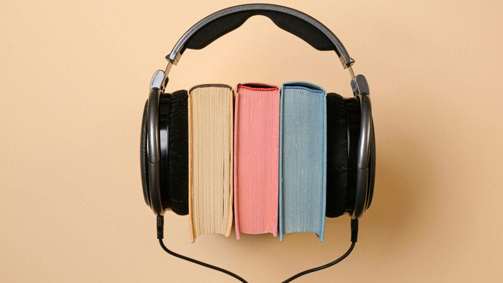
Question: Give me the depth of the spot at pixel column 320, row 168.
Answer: roughly 44.0 cm

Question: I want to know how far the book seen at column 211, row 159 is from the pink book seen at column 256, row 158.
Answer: roughly 4.0 cm

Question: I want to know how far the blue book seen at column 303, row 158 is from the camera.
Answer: roughly 43.8 cm

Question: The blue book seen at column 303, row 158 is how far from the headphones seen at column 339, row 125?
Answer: roughly 4.5 cm

